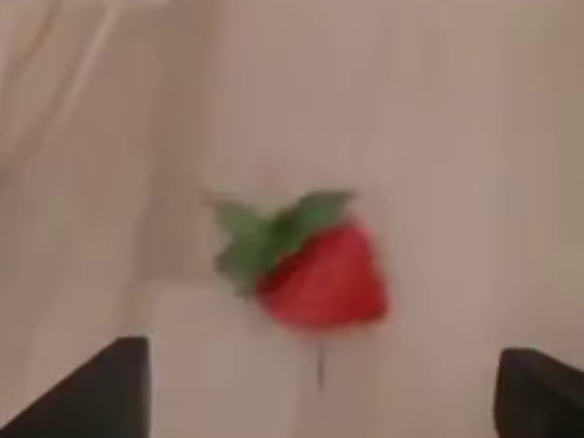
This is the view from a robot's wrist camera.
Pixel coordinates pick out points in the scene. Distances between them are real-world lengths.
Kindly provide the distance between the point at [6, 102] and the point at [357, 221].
About 106 millimetres.
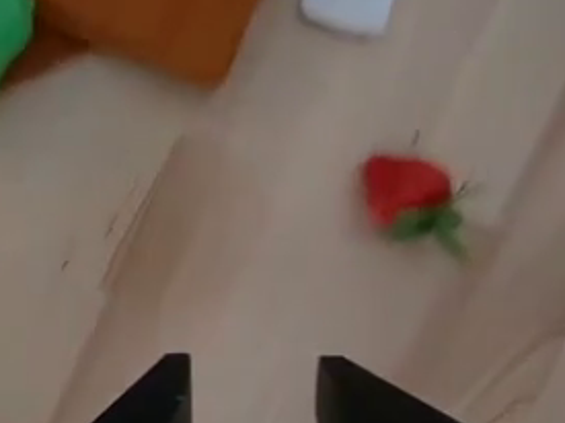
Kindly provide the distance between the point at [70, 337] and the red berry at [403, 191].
About 146 millimetres.
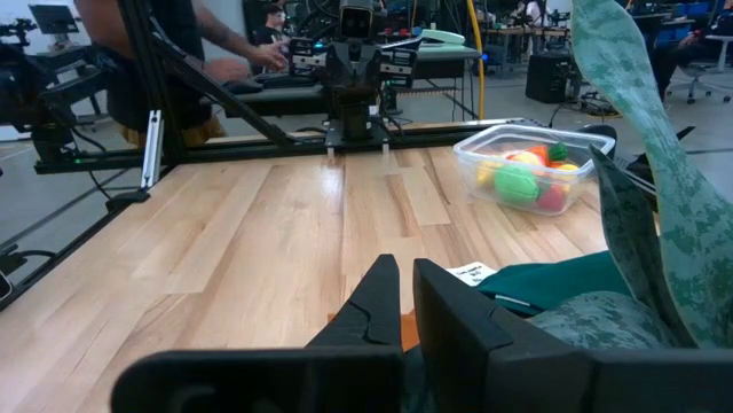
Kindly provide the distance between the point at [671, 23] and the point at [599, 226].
About 4635 millimetres.
